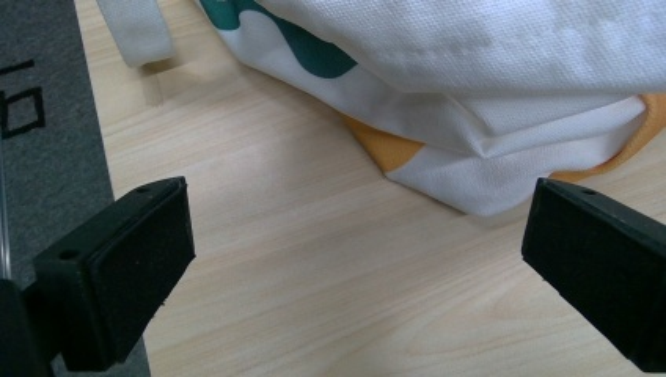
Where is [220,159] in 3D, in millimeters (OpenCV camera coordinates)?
(-59, -15, 177)

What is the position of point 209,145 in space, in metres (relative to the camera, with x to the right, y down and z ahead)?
(-0.065, -0.023, 0.179)

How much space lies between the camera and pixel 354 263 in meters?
0.164

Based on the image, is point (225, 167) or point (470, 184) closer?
point (470, 184)

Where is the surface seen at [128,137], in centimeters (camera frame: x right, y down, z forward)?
(-10.9, -2.7, 18.1)

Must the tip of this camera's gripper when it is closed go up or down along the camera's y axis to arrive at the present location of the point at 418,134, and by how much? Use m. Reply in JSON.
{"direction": "up", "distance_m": 0.025}

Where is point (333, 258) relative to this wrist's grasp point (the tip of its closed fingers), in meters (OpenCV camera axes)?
(-0.010, 0.032, 0.053)

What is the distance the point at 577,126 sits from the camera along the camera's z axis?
0.123 m

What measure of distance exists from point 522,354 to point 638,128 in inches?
4.16

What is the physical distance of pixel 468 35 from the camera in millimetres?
91

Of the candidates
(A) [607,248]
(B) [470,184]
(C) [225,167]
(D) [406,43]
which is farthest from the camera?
(C) [225,167]

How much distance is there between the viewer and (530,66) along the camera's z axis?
0.306 ft

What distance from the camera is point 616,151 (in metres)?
0.136

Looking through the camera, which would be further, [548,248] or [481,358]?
[481,358]

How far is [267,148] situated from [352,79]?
60 mm

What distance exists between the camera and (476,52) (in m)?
0.093

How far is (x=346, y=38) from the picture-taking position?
0.101m

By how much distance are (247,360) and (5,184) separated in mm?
1026

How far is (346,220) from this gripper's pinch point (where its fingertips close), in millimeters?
59

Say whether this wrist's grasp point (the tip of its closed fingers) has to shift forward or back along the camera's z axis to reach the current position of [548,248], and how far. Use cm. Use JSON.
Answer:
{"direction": "back", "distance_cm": 2.6}

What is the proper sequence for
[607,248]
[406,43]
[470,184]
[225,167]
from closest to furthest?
[607,248] < [406,43] < [470,184] < [225,167]

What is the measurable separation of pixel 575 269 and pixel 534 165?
75mm

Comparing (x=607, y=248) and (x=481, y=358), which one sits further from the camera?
(x=481, y=358)

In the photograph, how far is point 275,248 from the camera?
0.166 metres

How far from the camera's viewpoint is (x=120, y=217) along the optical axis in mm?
70

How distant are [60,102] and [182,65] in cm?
94.7

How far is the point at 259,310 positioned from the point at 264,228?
1.51 inches
